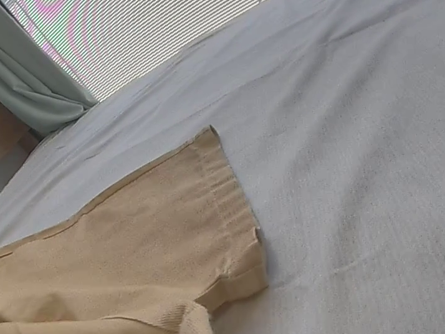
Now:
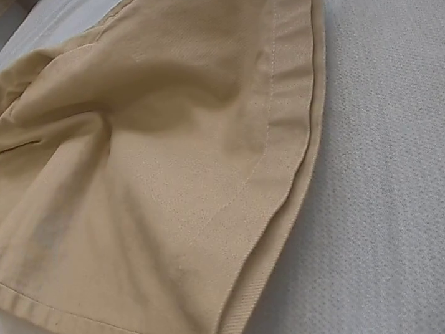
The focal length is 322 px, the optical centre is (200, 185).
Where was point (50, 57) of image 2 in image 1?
out of view
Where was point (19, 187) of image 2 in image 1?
out of view
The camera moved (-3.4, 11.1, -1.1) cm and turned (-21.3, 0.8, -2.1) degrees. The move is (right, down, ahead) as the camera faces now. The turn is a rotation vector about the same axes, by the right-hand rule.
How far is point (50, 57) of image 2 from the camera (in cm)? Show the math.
Match in image 1: out of view, so can't triangulate
Depth ≈ 23.1 cm
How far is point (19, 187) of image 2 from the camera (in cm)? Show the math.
Match in image 1: out of view, so can't triangulate
Depth ≈ 25.8 cm
